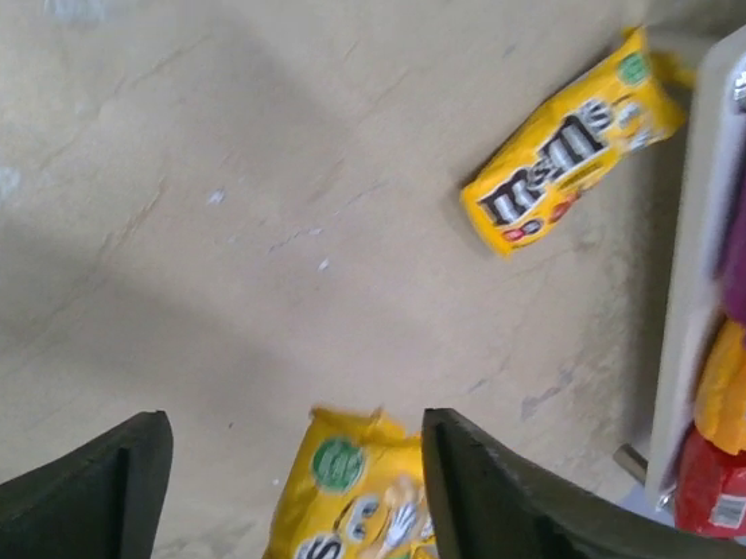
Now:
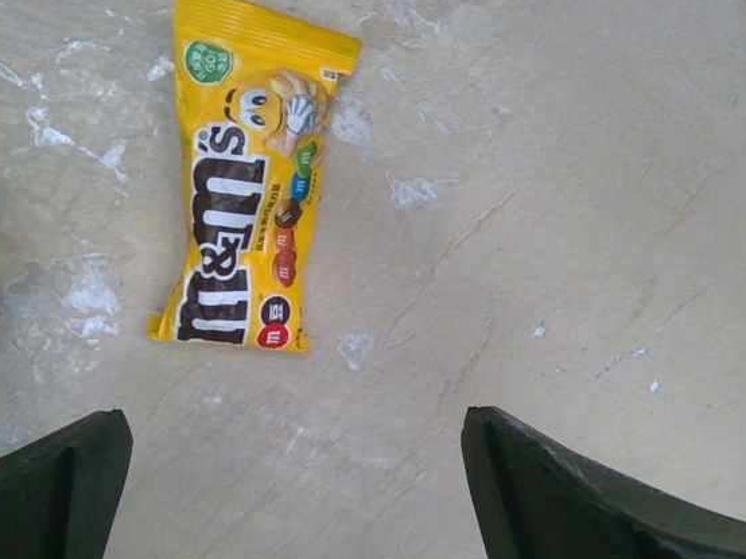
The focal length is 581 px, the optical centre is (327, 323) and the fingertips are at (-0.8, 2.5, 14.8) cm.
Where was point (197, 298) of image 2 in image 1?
out of view
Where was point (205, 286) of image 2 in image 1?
out of view
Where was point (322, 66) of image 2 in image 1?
out of view
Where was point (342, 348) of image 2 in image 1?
out of view
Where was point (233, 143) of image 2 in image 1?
out of view
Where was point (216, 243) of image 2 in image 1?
out of view
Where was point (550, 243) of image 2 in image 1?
[239, 104]
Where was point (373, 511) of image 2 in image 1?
[18, 358]
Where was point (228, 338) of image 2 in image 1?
out of view
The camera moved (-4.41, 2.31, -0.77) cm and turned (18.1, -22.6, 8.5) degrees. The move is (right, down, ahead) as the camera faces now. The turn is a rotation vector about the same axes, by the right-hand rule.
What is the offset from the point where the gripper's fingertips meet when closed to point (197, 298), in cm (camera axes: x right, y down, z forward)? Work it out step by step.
Same point in image 1: out of view, so can't triangulate
Depth ≈ 20.8 cm
Right of the camera = (x - centre x) · depth / focal length = (197 - 327) · 20.8 / 581 = -4.7 cm
Down from the camera = (y - centre y) · depth / focal length = (298 - 323) · 20.8 / 581 = -0.9 cm
From the fingertips = (right, down, depth) - fingertips = (-4.7, -0.9, 20.8) - (-0.8, 2.5, 14.8) = (-3.9, -3.4, 6.0) cm
Would the fingertips close on that exact spot? no
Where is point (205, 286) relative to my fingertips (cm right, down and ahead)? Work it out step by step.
Same point in image 1: out of view, so can't triangulate
Depth ≈ 20.7 cm
Right of the camera = (x - centre x) · depth / focal length = (205 - 327) · 20.7 / 581 = -4.3 cm
Down from the camera = (y - centre y) · depth / focal length = (286 - 323) · 20.7 / 581 = -1.3 cm
From the fingertips = (right, down, depth) - fingertips = (-4.3, -1.3, 20.7) - (-0.8, 2.5, 14.8) = (-3.5, -3.8, 5.9) cm
Would the fingertips close on that exact spot? no
